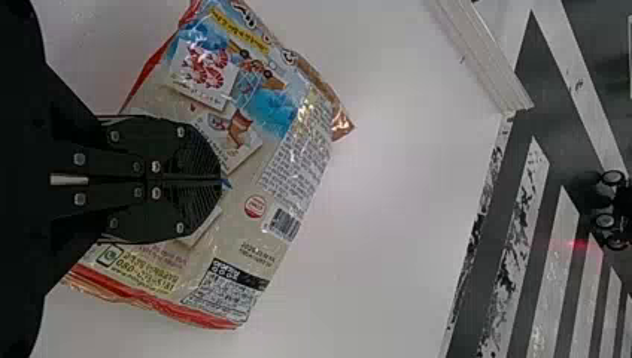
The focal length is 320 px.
Checking the point at (424,179) against the point at (367,166), the one with less depth is the point at (367,166).
From the point at (500,137) to the point at (398,75) it is 207 centimetres.
The scene depth at the point at (398,75) is 38 centimetres.
When the point at (561,234) and the point at (616,208) are compared by camera distance, the farther is the point at (616,208).
From the viewpoint of this photo, the point at (500,137) is 213 centimetres away.
The estimated depth of the point at (486,109) from the camera is 50 centimetres.
The segment joining the point at (561,234) and the point at (486,109) has a length of 300 centimetres.
